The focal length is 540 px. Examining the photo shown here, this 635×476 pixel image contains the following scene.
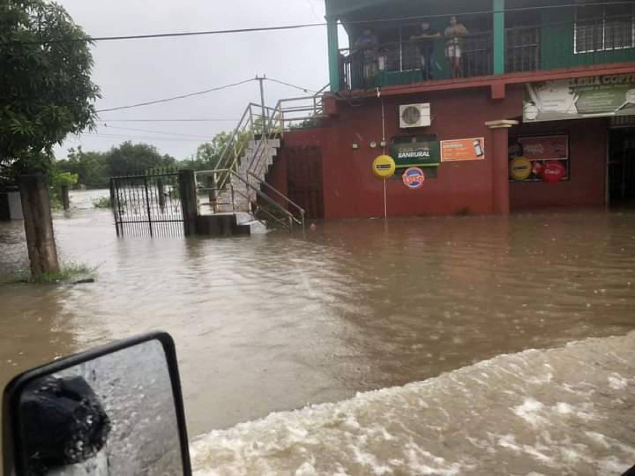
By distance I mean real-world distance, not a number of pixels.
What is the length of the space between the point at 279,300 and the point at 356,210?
34.6 feet

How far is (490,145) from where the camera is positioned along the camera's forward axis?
1608 cm

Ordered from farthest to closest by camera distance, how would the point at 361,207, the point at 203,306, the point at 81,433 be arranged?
1. the point at 361,207
2. the point at 203,306
3. the point at 81,433

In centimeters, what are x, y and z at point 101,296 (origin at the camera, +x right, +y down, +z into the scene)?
(-321, 87, 805)

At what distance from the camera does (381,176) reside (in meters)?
17.0

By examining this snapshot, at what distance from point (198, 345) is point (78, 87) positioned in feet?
19.7

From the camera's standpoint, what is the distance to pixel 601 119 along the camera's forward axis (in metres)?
17.4

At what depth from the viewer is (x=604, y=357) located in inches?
189

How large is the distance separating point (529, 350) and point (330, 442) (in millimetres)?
2359

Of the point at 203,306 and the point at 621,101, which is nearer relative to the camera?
the point at 203,306

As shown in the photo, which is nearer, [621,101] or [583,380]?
[583,380]

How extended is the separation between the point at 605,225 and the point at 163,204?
13896 mm

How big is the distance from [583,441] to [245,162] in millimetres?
15082

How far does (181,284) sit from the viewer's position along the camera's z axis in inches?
337

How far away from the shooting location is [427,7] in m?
16.8

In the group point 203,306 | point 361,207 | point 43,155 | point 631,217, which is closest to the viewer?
point 203,306

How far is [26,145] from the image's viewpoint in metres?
8.57

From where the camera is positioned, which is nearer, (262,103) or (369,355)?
(369,355)

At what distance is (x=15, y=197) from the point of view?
26.8m

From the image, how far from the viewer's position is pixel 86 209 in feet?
110

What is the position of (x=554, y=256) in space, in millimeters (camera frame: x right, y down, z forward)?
(4066, 323, 9297)

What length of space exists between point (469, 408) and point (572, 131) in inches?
642

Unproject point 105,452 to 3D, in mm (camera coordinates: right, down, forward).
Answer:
(-594, 601, 1514)
